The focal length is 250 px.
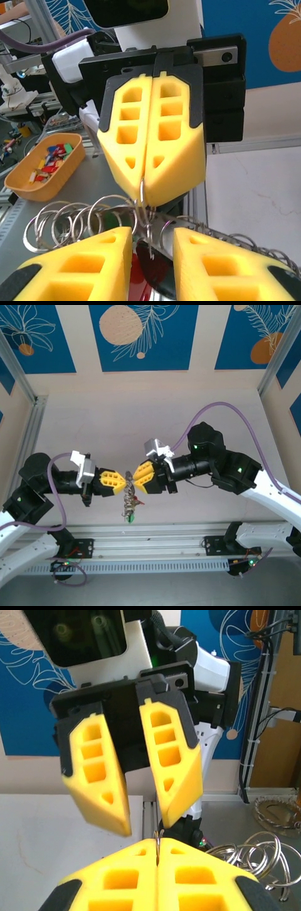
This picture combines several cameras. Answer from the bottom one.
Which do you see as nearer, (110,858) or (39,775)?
(110,858)

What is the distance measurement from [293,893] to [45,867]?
1.786 ft

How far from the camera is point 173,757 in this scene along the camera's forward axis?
122 mm

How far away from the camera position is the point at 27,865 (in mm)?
567

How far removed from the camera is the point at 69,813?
0.74 m

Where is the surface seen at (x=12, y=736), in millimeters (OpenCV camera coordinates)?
(-433, -74, 778)

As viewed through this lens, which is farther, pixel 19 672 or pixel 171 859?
pixel 19 672

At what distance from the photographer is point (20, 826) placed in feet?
2.25

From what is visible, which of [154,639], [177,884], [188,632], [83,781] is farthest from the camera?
[188,632]

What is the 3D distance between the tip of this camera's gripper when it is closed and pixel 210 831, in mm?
635

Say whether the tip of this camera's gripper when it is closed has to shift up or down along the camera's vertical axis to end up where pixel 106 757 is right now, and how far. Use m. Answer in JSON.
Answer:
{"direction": "up", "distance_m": 0.036}

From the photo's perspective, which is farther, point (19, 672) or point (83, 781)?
point (19, 672)

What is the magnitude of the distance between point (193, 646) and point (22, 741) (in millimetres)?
689

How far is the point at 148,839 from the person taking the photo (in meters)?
0.09

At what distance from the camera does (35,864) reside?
57.1 cm

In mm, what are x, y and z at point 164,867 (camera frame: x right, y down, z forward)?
(4, 30, 69)

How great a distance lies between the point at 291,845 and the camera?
2.090 feet

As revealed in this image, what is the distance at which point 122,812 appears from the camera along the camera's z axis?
109 mm

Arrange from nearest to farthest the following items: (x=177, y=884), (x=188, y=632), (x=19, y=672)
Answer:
1. (x=177, y=884)
2. (x=188, y=632)
3. (x=19, y=672)

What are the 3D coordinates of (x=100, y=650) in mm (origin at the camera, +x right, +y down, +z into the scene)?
(-26, -58, 130)

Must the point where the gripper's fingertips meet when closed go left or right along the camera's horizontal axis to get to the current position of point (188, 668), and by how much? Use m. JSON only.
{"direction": "right", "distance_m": 0.022}

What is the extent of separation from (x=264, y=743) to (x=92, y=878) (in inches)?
42.35

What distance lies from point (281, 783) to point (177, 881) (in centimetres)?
119.2

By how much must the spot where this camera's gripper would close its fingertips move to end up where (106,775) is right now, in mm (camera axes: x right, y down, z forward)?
(-24, -27, 24)

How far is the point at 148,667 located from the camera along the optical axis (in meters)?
0.16

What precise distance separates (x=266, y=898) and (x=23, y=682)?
0.81 meters

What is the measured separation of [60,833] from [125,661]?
0.61m
